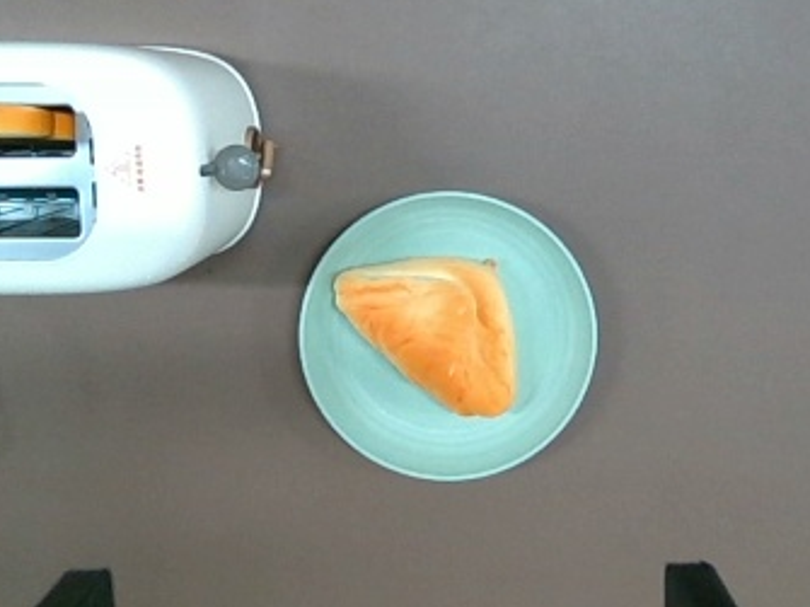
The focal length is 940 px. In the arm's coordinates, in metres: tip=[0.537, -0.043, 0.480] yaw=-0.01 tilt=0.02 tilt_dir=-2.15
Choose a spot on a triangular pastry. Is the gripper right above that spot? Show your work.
Triangular pastry: at (436, 334)
Spot straight below the gripper: (456, 212)
Gap right in the image ≈ -0.013 m
Gap up in the image ≈ -0.074 m
Image right, in the arm's axes = (cos(yaw), sin(yaw)) = (cos(-0.01), sin(-0.01)) = (1.000, -0.010)
Image up, in the arm's axes = (-sin(yaw), cos(yaw)) = (0.010, 1.000)
Move = gap right × image right + gap up × image up = -0.013 × (1.000, -0.010) + (-0.074) × (0.010, 1.000) = (-0.014, -0.074) m
Goal = tip + move = (0.537, -0.043) + (-0.014, -0.074) = (0.523, -0.117) m
Length of the move = √((-0.014)² + (-0.074)²) = 0.075 m
Lined up (within 0.02 m)? 0.075 ≥ 0.02, so no
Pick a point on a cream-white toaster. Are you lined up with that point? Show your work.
Cream-white toaster: at (170, 175)
Spot straight below the gripper: (456, 212)
Gap right in the image ≈ -0.141 m
Gap up in the image ≈ 0.041 m
Image right, in the arm's axes = (cos(yaw), sin(yaw)) = (cos(-0.01), sin(-0.01)) = (1.000, -0.010)
Image up, in the arm's axes = (-sin(yaw), cos(yaw)) = (0.010, 1.000)
Move = gap right × image right + gap up × image up = -0.141 × (1.000, -0.010) + 0.041 × (0.010, 1.000) = (-0.141, 0.042) m
Goal = tip + move = (0.537, -0.043) + (-0.141, 0.042) = (0.396, -0.001) m
Length of the move = √((-0.141)² + 0.042²) = 0.147 m
Lined up (within 0.02 m)? 0.147 ≥ 0.02, so no
